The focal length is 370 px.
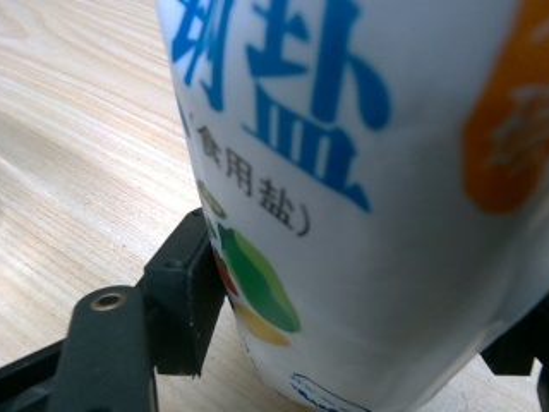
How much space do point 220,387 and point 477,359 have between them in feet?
0.276

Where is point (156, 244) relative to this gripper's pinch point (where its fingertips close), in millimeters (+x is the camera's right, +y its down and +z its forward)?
(-60, 8, 31)

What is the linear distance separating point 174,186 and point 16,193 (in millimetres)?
61

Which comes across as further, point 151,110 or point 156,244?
point 151,110

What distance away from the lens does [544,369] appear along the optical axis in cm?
6.5

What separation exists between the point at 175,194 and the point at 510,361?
12.9 cm

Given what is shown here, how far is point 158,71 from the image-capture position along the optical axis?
0.717ft

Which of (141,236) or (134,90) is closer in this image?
(141,236)

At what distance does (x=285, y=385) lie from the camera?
8.3 centimetres

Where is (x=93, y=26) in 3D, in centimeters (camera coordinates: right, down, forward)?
(-11.8, -11.7, 24.9)

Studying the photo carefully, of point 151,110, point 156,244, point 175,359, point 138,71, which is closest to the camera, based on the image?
point 175,359

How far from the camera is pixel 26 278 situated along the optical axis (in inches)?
5.17

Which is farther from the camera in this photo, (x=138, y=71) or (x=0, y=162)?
(x=138, y=71)

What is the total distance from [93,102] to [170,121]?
0.140ft

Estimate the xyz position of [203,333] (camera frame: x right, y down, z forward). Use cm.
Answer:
(-1.4, 2.6, 7.6)

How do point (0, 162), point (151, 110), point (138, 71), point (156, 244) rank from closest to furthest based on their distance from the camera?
point (156, 244) < point (0, 162) < point (151, 110) < point (138, 71)

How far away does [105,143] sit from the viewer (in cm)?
17.6

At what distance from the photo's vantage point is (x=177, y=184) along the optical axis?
6.38 inches

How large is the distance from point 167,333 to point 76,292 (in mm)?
72

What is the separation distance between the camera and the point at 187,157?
173 millimetres

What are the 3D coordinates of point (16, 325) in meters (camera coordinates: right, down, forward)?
(-0.080, 0.037, 0.121)

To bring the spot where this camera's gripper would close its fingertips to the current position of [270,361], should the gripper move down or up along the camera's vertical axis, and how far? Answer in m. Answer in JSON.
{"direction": "down", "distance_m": 0.026}

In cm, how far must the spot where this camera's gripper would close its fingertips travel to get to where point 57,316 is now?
9.1

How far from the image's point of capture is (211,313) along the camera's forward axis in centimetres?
8.1

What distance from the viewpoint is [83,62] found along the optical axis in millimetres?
220

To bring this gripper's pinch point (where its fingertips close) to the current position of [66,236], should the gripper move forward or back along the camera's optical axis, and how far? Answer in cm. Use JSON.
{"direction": "forward", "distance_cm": 3.2}
